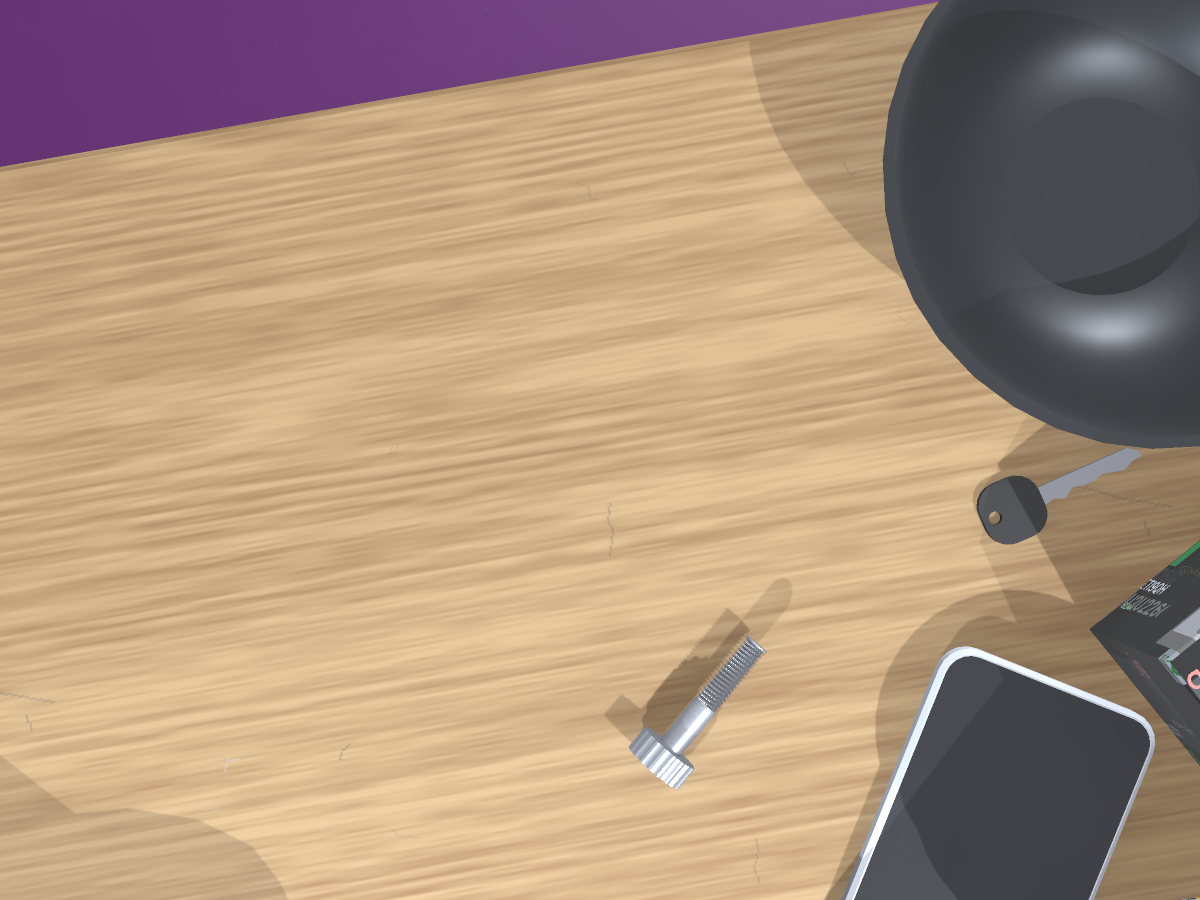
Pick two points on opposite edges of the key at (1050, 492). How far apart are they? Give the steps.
True size: about 5.2 cm
Edges: (982, 523), (1139, 453)
Size in pixels = sqrt((1139 - 982)^2 + (523 - 453)^2) = 172 px
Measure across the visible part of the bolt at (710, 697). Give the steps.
True size: about 4.9 cm
Edges: (650, 770), (756, 643)
Size in pixels = sqrt((756 - 650)^2 + (770 - 643)^2) = 165 px
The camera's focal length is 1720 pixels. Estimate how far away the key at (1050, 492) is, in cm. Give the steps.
Distance = focal length * true size / size in pixels = 1720 * 5.2 / 172 = 52.0 cm
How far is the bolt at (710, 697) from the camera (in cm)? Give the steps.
Distance = focal length * true size / size in pixels = 1720 * 4.9 / 165 = 51.1 cm
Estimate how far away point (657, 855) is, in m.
0.522
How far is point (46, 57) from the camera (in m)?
1.244
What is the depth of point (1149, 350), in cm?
50.6
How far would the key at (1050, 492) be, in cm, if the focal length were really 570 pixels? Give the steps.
Distance = focal length * true size / size in pixels = 570 * 5.2 / 172 = 17.2 cm
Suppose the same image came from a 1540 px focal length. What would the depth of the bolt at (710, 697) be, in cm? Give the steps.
Distance = focal length * true size / size in pixels = 1540 * 4.9 / 165 = 45.7 cm
